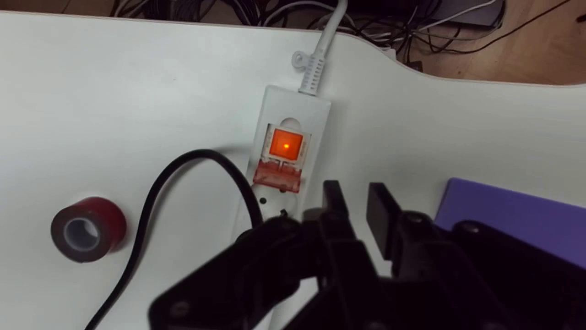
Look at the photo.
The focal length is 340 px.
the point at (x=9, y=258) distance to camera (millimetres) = 313
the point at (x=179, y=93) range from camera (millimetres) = 277
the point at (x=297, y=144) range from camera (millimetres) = 260
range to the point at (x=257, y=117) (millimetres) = 281
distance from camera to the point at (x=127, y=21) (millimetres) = 264
